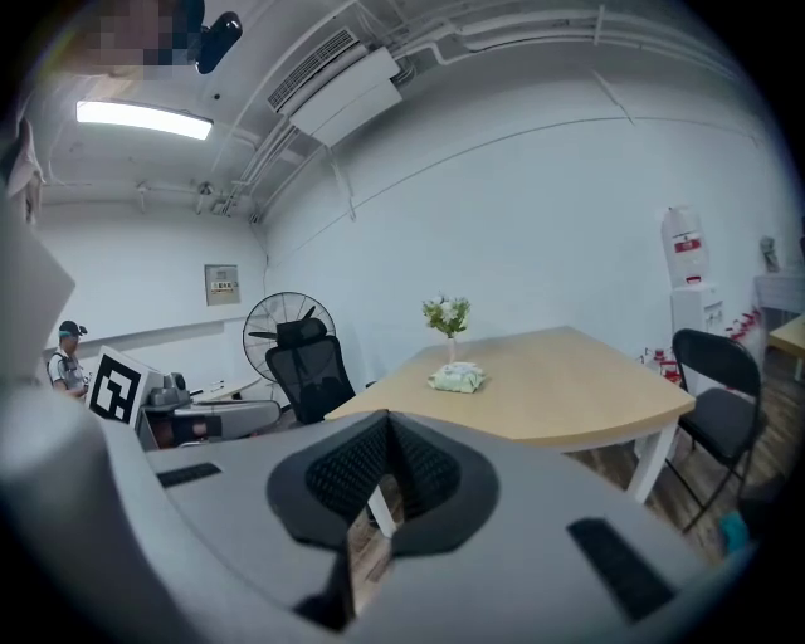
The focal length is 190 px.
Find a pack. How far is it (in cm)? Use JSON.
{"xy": [454, 376], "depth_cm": 58.0}
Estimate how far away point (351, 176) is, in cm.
160.3
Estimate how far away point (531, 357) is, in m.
0.669
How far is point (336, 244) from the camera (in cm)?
178.0
